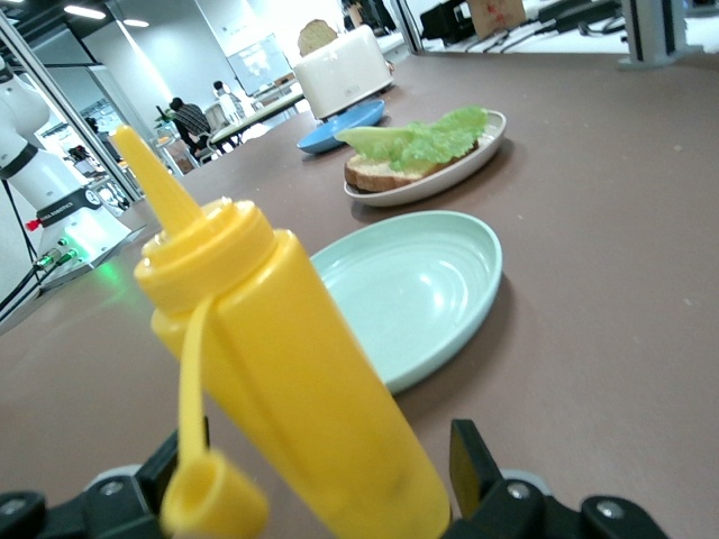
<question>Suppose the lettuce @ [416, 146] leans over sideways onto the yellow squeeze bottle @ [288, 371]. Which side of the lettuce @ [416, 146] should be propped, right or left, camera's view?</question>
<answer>left</answer>
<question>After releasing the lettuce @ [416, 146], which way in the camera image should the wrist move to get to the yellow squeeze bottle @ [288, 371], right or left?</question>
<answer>left</answer>
